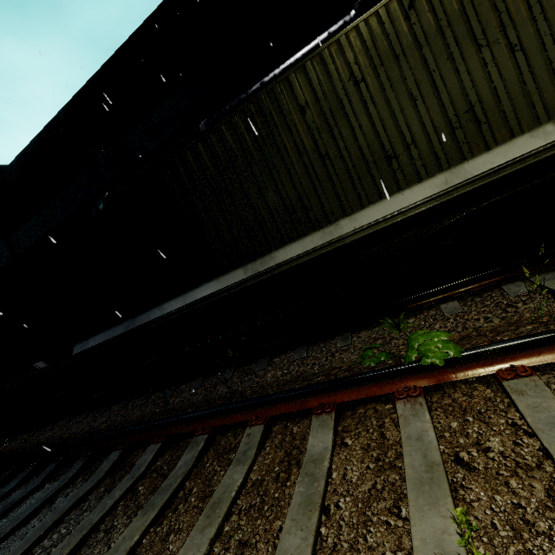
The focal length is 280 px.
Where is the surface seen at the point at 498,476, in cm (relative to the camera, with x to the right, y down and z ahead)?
(124, 112, 156)

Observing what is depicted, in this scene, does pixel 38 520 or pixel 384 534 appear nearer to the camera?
pixel 384 534

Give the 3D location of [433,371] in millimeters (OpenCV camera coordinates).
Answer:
(1334, 807, 2379)

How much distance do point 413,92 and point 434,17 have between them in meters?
0.85

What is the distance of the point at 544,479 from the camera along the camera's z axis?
1438 millimetres

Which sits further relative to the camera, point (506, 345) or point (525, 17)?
point (525, 17)

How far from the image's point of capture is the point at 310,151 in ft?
14.4

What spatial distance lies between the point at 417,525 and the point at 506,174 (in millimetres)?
3905

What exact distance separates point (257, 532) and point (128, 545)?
1.12 m

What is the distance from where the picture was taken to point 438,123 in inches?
149

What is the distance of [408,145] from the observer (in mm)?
3926

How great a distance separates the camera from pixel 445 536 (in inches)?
52.9

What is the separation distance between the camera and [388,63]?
384 cm

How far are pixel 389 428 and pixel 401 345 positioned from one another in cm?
162

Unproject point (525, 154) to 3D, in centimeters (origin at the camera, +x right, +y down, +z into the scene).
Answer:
(303, -150, 339)

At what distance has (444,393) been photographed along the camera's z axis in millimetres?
2342

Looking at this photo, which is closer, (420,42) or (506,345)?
(506,345)

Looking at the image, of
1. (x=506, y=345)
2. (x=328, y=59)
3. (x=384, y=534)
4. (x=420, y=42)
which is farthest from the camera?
(x=328, y=59)

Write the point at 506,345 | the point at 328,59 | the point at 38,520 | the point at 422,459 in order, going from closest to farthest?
the point at 422,459, the point at 506,345, the point at 38,520, the point at 328,59

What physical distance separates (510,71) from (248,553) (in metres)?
5.55

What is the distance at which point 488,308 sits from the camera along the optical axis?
3482mm

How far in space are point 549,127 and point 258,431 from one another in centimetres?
486

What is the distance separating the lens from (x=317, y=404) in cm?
273
